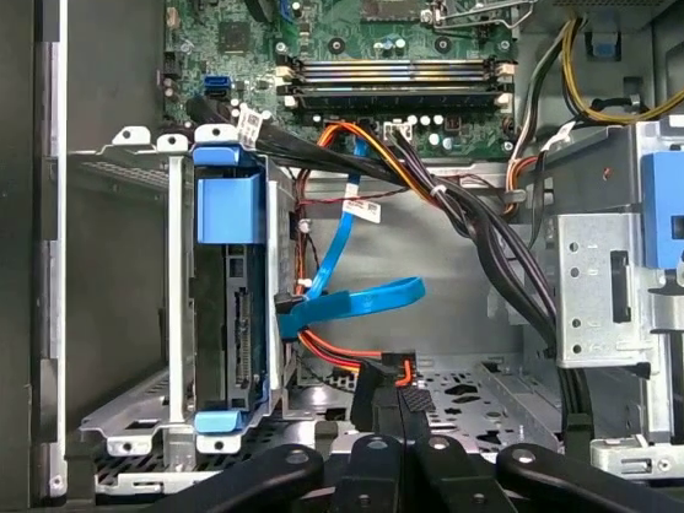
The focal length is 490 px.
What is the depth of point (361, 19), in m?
0.339
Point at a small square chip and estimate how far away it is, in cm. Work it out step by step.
Pixel: (232, 33)
Edges: (233, 21), (233, 52)
Apparent size = 52 - 21 = 31 px
True size ~ 2.2 cm
Distance from the camera = focal length * true size / apparent size = 490 * 2.2 / 31 = 34.8 cm
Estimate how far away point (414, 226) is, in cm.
35.5
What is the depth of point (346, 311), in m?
0.223
